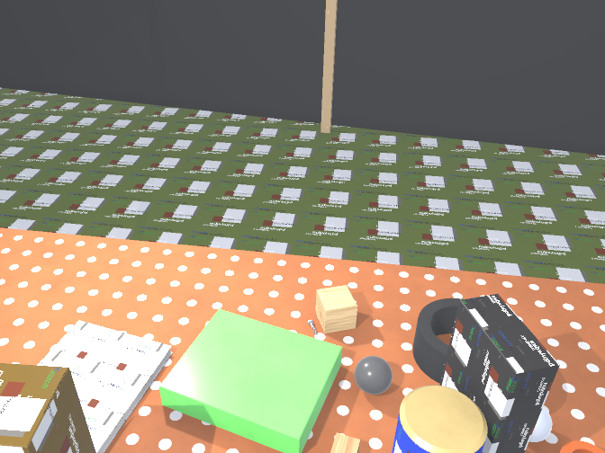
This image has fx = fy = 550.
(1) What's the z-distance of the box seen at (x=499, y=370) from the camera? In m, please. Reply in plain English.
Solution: 0.461 m from the camera.
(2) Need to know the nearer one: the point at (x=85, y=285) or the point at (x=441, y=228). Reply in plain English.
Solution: The point at (x=85, y=285) is closer.
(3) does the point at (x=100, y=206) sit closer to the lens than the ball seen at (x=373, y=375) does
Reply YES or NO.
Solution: NO
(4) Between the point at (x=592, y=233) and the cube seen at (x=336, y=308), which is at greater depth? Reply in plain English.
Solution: That's the point at (x=592, y=233).
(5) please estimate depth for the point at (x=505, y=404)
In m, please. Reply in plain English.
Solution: Depth: 0.458 m.
